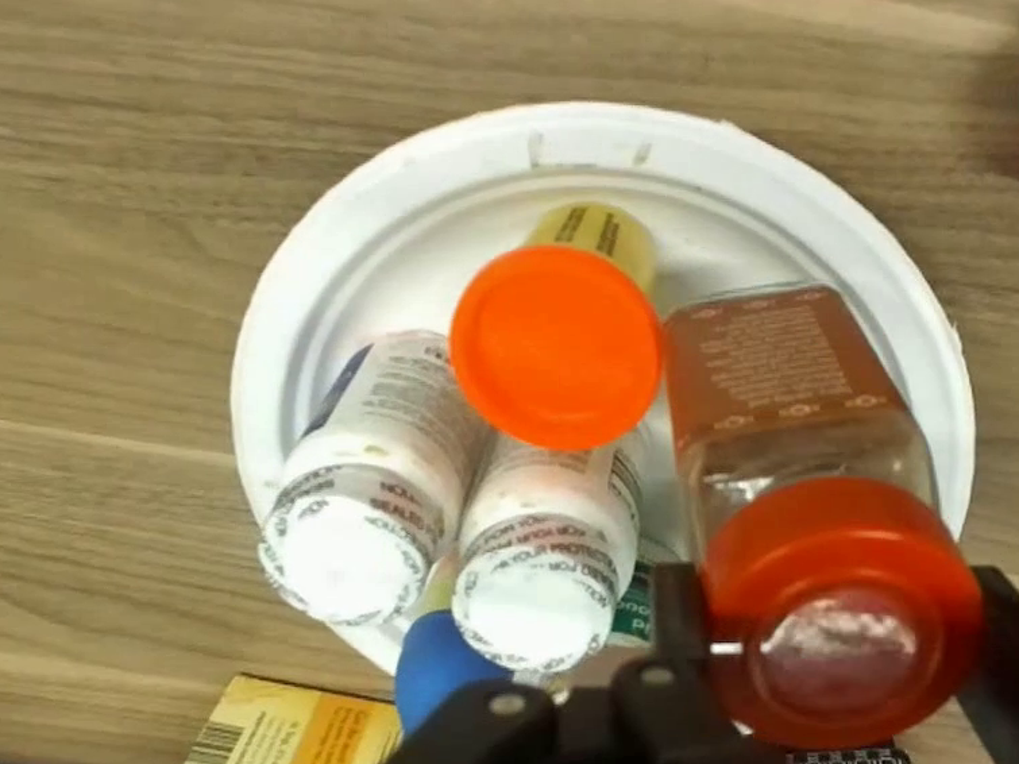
To tow the red lid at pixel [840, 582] over to the white-capped bottle at pixel [359, 528], which way should the robot drag it, right or left?

Left

If a radar at the camera scanned the scene, which of the red lid or the white-capped bottle at pixel [359, 528] would give the longer echo delay?

The white-capped bottle

Moving the white-capped bottle at pixel [359, 528] and the red lid only sideways so that one eclipses the other as seen from the camera, which does the eclipsing, the red lid or the white-capped bottle at pixel [359, 528]?

The red lid

If the white-capped bottle at pixel [359, 528] is to end up where the red lid is now, must it go left or right in the camera view?

Right

If air were blown at the white plate at pixel [756, 224] from the photo's middle outward, which way would the white plate at pixel [756, 224] be pushed, left or right?

Right

